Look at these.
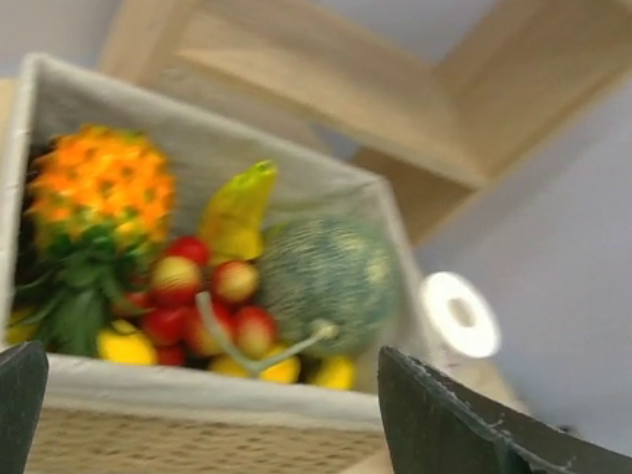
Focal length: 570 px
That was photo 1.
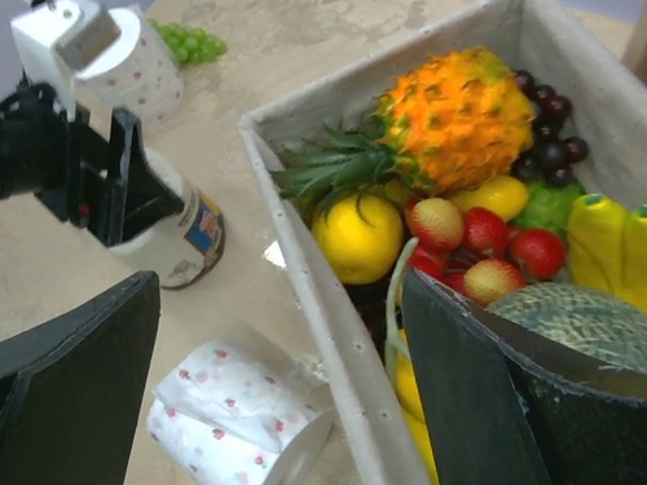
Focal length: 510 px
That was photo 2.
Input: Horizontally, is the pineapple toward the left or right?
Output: right
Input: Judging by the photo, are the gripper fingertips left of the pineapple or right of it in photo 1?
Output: right
